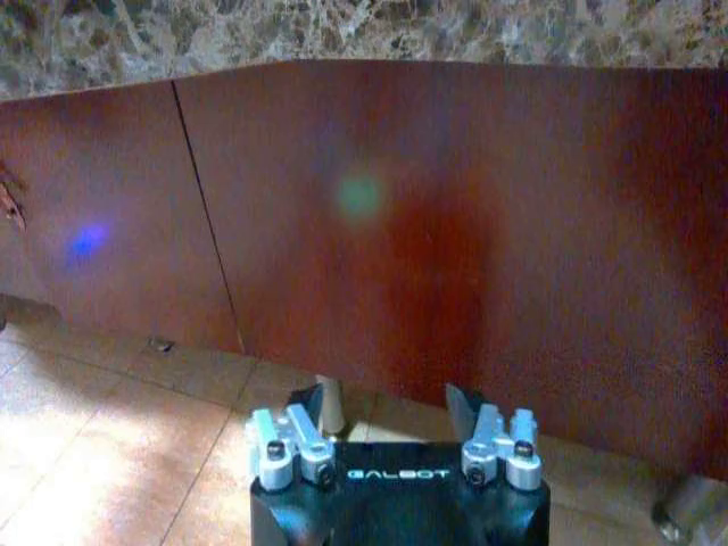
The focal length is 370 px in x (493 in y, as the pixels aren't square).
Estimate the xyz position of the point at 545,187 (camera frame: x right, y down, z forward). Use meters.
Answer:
(0.178, -0.070, 0.367)

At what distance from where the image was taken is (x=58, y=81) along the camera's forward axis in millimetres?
300

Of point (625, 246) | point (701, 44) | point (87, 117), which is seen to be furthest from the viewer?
point (87, 117)

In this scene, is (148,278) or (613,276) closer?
(613,276)

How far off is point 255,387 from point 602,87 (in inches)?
29.72

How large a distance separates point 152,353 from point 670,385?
39.64 inches

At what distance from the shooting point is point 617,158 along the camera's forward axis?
1.109 feet

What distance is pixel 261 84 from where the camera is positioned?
402 millimetres

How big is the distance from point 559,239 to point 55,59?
469 mm

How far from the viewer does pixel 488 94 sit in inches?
13.57

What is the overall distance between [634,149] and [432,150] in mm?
181

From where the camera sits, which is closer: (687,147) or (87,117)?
(687,147)

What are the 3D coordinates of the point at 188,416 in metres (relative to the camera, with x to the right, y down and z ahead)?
(-0.383, 0.220, 0.794)

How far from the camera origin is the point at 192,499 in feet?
2.235

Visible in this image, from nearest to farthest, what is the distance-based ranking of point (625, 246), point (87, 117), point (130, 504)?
1. point (625, 246)
2. point (87, 117)
3. point (130, 504)

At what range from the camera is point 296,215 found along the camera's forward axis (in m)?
0.468

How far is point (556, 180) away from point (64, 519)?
0.896 metres

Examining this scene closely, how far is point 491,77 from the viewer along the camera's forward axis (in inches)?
13.33

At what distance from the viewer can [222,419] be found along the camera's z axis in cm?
78.7

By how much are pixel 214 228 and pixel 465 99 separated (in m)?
0.356

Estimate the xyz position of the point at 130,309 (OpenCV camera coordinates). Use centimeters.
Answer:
(-42.3, 3.9, 66.1)

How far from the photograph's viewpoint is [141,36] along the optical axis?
0.980 ft

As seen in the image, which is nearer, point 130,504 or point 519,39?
point 519,39
